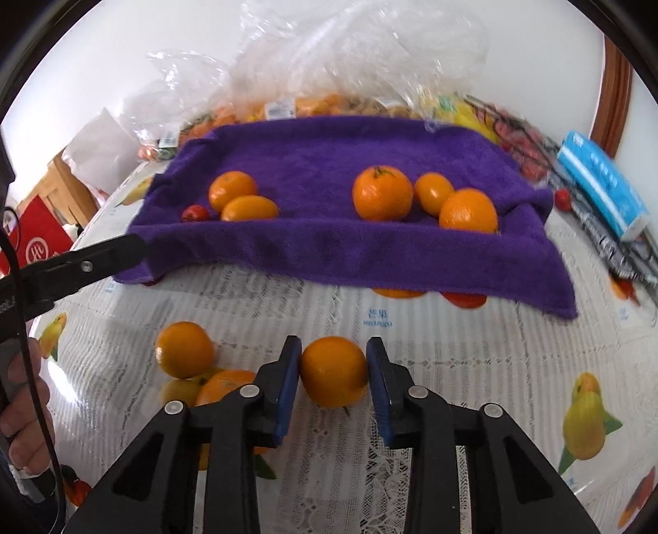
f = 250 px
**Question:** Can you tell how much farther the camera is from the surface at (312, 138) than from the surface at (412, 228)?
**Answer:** That's about 0.141 metres.

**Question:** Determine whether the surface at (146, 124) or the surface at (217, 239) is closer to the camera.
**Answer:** The surface at (217, 239), it seems.

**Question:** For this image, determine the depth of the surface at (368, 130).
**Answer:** Somewhere near 0.263 metres.

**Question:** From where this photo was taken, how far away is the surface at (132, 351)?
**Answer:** 0.137 metres from the camera.

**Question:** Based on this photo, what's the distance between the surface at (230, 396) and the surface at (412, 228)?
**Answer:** That's roughly 0.120 metres.

